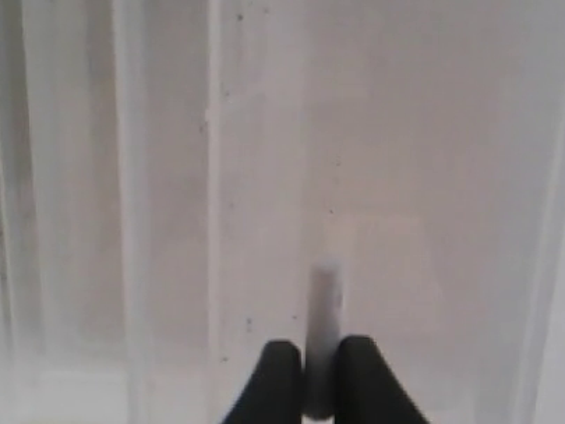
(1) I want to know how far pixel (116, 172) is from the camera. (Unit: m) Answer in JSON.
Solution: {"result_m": 0.218}
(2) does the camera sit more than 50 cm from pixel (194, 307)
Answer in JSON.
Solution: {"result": false}
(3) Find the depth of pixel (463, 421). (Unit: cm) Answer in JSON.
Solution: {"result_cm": 22.3}
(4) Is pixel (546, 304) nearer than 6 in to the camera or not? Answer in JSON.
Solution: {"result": false}
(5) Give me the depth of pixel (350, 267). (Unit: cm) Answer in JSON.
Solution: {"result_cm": 21.8}
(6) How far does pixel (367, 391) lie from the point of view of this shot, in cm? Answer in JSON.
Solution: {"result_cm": 9.6}
